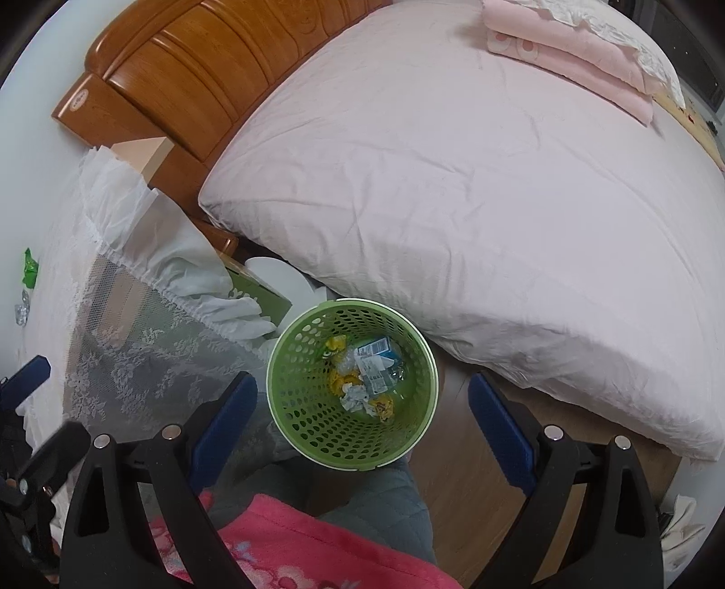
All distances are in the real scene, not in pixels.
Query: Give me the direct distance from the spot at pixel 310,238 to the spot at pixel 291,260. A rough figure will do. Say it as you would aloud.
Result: seven centimetres
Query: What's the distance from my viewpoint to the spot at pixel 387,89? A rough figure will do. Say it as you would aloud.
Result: fifty-seven centimetres
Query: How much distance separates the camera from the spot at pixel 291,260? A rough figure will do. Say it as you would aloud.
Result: fifty-six centimetres
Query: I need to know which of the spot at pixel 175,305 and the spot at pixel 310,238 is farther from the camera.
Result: the spot at pixel 310,238
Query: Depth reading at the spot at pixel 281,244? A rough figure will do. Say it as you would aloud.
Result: fifty-five centimetres
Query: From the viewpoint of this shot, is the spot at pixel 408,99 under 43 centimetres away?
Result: no
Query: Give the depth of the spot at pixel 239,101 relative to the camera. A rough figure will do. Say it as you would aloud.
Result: sixty centimetres
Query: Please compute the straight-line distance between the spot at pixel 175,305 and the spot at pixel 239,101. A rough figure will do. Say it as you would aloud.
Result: sixty-seven centimetres
